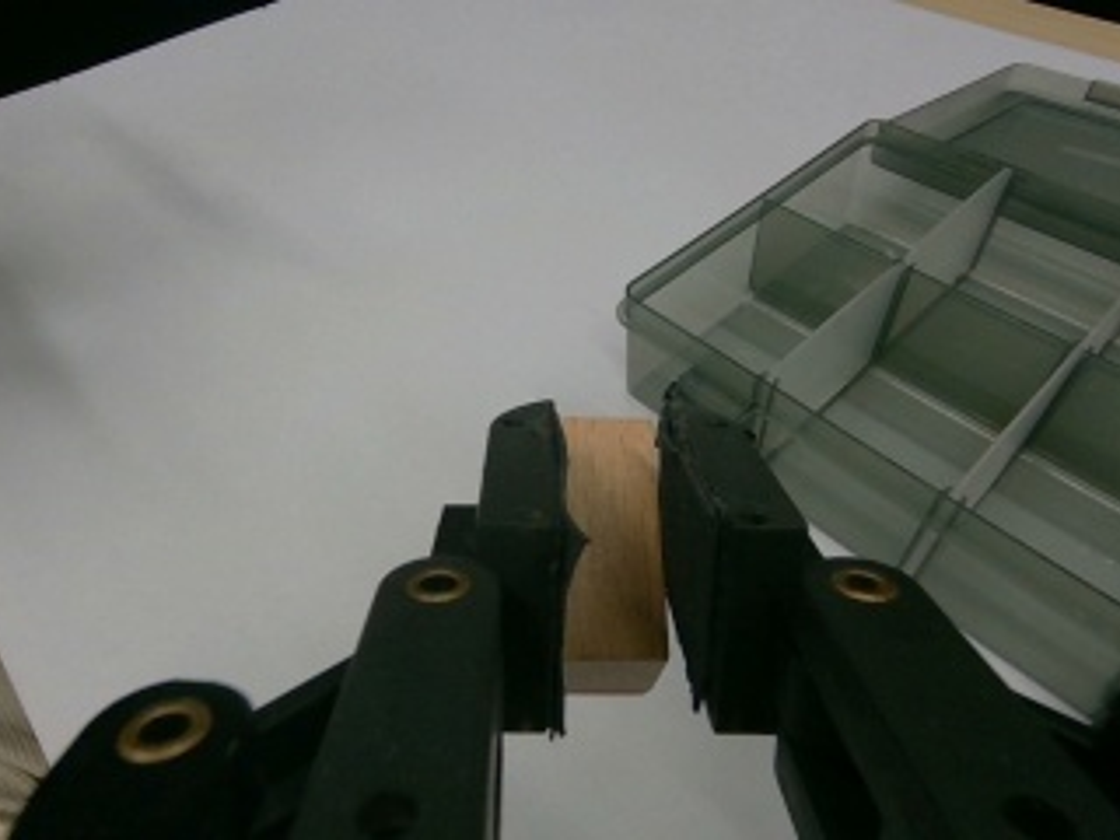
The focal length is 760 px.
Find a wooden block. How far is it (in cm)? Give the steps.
Position in the image: (614, 600)
Edges: (616, 421), (616, 691)
Span in the image = 691 - 421 = 270 px
True span: about 3.4 cm
Distance from the camera = focal length * true span / span in the image = 760 * 3.4 / 270 = 9.6 cm
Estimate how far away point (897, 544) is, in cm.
18.3
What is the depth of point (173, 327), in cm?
27.4
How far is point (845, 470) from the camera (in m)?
0.179
